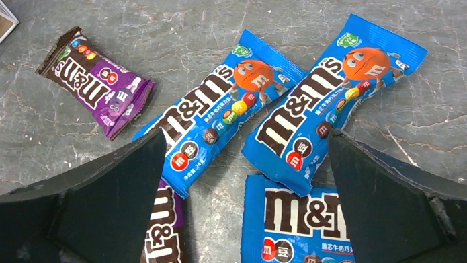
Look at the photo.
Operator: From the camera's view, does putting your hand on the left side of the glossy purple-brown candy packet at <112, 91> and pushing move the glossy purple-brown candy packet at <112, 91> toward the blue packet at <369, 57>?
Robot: yes
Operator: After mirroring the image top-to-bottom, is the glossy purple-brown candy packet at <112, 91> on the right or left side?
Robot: left
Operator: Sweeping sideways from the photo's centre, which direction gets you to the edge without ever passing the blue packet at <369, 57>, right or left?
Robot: left
